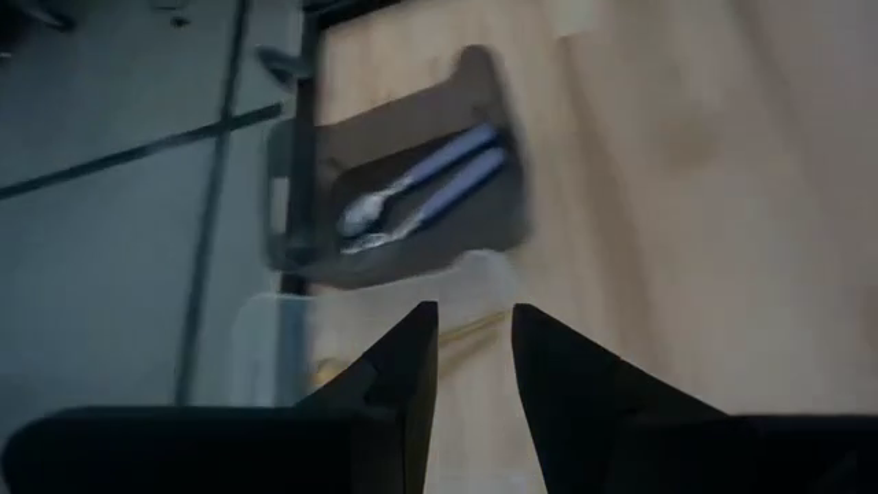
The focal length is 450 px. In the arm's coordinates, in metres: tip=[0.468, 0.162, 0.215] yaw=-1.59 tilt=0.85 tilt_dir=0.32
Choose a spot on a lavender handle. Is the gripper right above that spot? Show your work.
Lavender handle: at (489, 159)
Spot straight below the gripper: (576, 409)
Error right in the picture ≈ -0.043 m
Error up in the picture ≈ 0.194 m
Picture right, in the arm's axes = (cos(yaw), sin(yaw)) = (cos(-1.59), sin(-1.59)) = (-0.019, -1.000)
Picture up, in the arm's axes = (-sin(yaw), cos(yaw)) = (1.000, -0.019)
Move = error right × picture right + error up × picture up = -0.043 × (-0.019, -1.000) + 0.194 × (1.000, -0.019) = (0.195, 0.039) m
Target = tip + move = (0.468, 0.162) + (0.195, 0.039) = (0.663, 0.201) m
Distance to move = √(0.195² + 0.039²) = 0.199 m
Lined up (within 0.02 m)? 0.199 ≥ 0.02, so no
